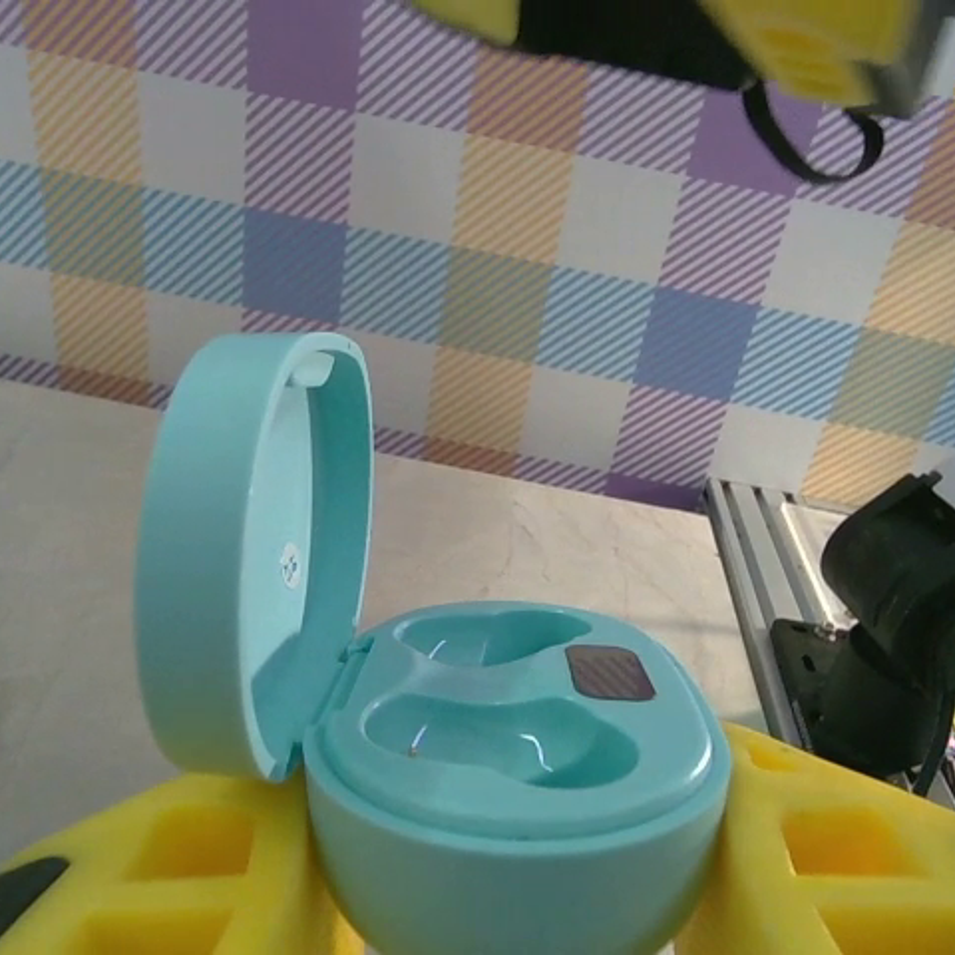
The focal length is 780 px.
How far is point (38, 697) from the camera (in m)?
0.373
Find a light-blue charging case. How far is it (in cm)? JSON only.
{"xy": [512, 806], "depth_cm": 5.7}
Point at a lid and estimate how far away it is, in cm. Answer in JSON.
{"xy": [219, 695], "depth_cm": 5.6}
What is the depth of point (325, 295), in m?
0.678
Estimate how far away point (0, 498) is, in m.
0.507
